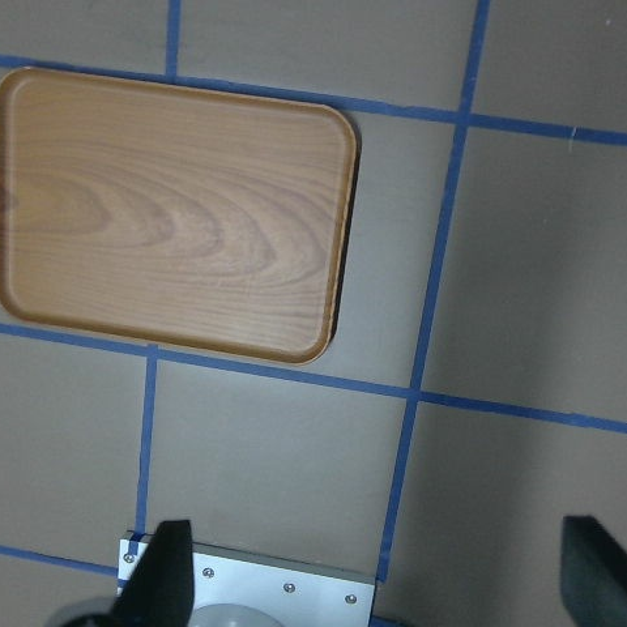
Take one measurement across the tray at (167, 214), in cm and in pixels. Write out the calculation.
Real span ≈ 22.0 cm
Edge pixels: (148, 339), (181, 88)
Apparent span = √((181 - 148)² + (339 - 88)²) = 253 px
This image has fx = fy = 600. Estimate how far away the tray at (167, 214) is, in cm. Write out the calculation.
Depth = focal length × real span / apparent span = 600 × 22.0 / 253 = 52.2 cm
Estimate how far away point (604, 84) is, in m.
0.467
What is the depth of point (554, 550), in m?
0.560
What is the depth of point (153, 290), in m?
0.538
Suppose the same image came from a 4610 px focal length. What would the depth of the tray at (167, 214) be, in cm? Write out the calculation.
Depth = focal length × real span / apparent span = 4610 × 22.0 / 253 = 400.9 cm
